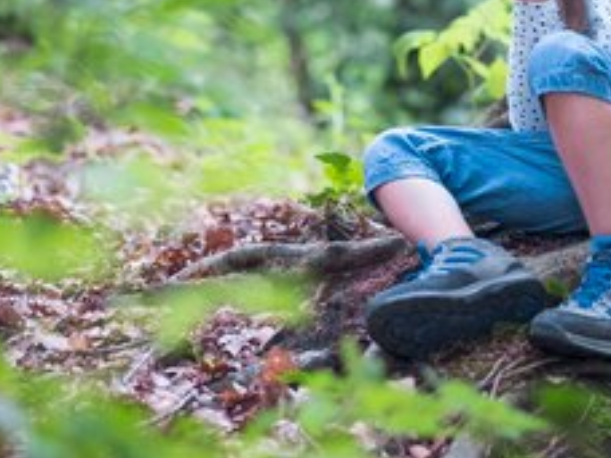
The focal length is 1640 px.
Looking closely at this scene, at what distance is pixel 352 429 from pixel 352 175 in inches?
56.6

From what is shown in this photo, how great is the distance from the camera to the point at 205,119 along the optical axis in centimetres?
792

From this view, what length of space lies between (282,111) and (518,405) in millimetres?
6283

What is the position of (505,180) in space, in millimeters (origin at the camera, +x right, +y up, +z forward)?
(571, 138, 4664)

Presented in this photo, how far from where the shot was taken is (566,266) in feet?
14.7

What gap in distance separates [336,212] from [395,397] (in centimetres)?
231

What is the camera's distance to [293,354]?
4519 millimetres

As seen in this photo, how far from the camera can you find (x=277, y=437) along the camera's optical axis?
3971mm

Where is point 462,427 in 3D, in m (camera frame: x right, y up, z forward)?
(0.37, -0.46, 3.84)

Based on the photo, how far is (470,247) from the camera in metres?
4.30

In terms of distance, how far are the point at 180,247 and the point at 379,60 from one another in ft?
21.4

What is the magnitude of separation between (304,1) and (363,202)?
6.98m

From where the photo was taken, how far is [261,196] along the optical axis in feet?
20.2

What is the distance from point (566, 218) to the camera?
469 cm

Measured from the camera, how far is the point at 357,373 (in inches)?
117

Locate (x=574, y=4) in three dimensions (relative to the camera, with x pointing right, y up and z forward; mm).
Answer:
(767, 641, 4621)

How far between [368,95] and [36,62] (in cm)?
818

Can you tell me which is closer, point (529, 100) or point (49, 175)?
point (529, 100)

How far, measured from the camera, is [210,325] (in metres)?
4.83
